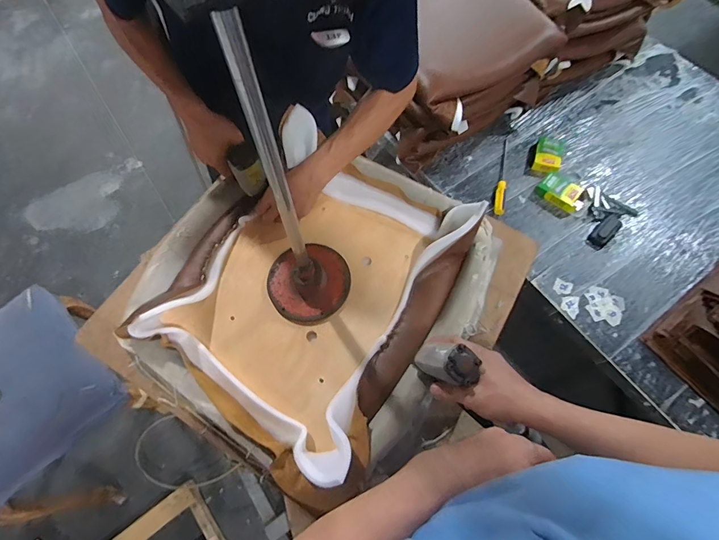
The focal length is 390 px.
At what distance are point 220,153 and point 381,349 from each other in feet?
1.420

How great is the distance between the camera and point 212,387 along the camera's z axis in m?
0.618

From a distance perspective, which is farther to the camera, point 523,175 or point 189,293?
point 523,175

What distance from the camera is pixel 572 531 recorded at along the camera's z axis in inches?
9.45

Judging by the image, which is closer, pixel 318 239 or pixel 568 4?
pixel 318 239

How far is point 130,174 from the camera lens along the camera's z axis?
2179 mm

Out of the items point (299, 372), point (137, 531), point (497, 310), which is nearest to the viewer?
point (299, 372)

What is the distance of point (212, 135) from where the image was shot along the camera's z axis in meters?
0.658

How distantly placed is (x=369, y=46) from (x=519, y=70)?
700 millimetres

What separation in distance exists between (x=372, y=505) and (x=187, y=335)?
435mm

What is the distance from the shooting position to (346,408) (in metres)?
0.588

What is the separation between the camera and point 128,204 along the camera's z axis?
6.947 feet

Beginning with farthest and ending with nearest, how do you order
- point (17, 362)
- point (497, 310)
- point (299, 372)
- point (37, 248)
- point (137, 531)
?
point (37, 248) → point (137, 531) → point (17, 362) → point (497, 310) → point (299, 372)

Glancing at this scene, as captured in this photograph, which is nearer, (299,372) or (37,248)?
(299,372)

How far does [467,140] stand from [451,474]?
1.094 metres

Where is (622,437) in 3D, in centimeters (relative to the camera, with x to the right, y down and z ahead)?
(29.0, 18.5, 43.5)

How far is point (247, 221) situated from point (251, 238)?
0.106 feet

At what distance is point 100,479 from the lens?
1604mm

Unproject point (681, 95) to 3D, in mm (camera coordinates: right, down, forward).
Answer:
(1041, -565, 1277)

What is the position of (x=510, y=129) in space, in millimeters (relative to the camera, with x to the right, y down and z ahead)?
(492, -458, 1287)

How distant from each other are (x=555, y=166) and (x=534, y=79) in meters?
0.273

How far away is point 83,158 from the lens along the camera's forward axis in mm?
2208

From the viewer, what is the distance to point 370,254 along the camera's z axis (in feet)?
2.398
